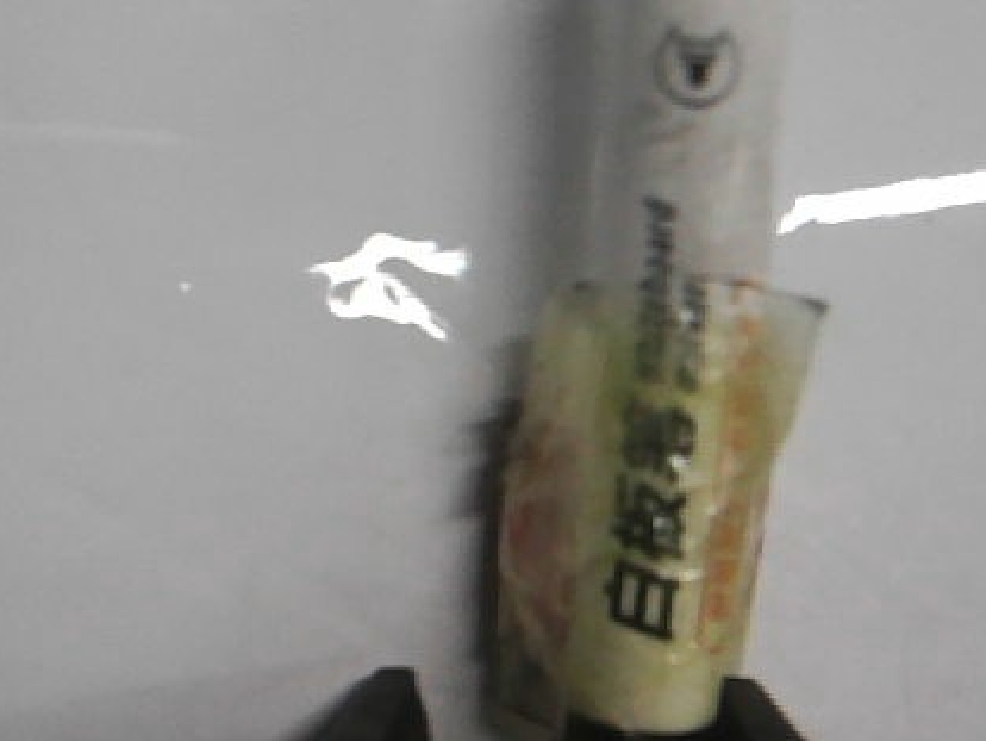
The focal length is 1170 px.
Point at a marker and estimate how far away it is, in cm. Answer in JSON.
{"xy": [665, 363], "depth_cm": 9.1}
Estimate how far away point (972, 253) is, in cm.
12.9
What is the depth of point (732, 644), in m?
0.10
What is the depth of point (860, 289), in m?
0.13
